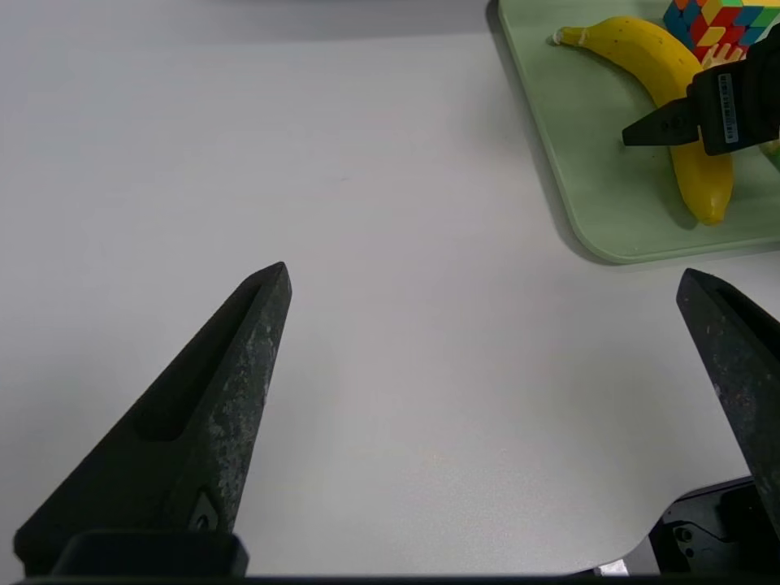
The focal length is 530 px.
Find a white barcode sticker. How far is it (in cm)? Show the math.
Location: (726, 98)
Opposite edges: (724, 73), (732, 143)
Apparent span = √((732 - 724)² + (143 - 73)²) = 70 px
True span ≈ 4.1 cm
Depth = focal length · true span / apparent span = 530 · 4.1 / 70 = 31.0 cm
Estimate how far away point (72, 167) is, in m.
0.328
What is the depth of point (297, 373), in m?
0.296
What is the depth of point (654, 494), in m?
0.296
